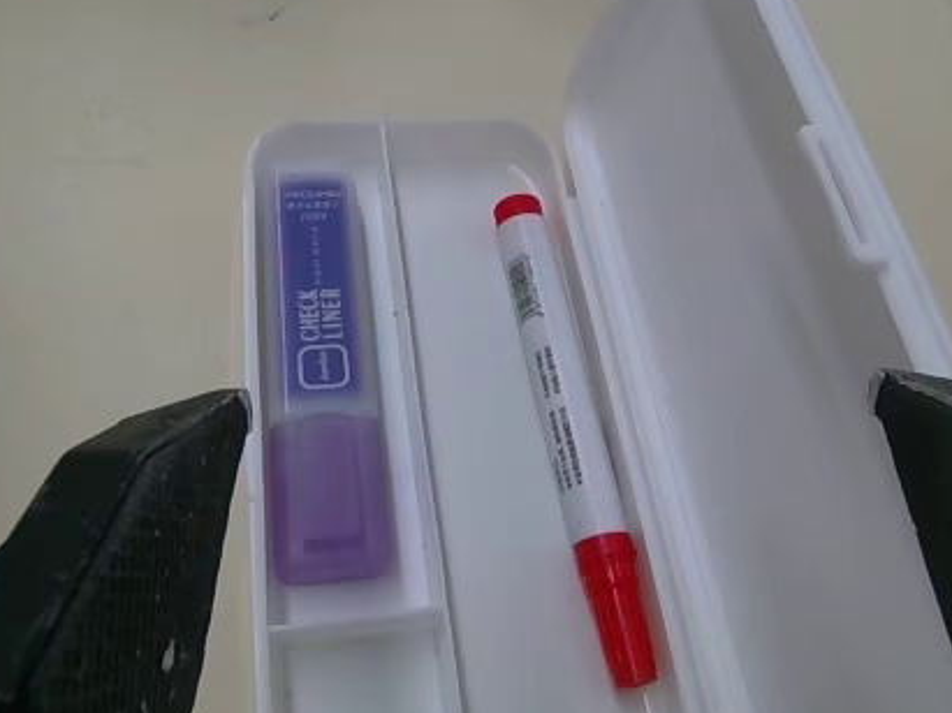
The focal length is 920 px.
Moving from the red marker at column 543, row 306 to the purple marker at column 327, row 438, does the horizontal pixel coordinate increase?
no
To crop away whatever lies beyond the red marker at column 543, row 306, on the side opposite the purple marker at column 327, row 438, which edge of the image would you trim, right or left?
right
